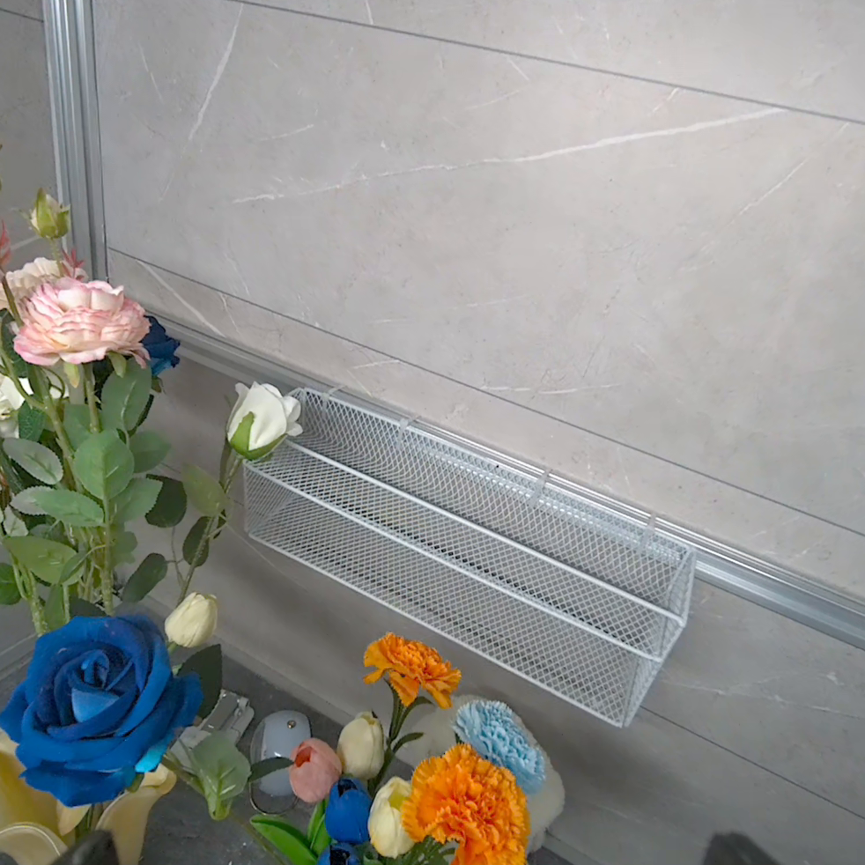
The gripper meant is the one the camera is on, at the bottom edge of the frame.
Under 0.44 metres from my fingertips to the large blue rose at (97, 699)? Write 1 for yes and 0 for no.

1

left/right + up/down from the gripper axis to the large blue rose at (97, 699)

0.128 metres to the left, 0.073 metres down

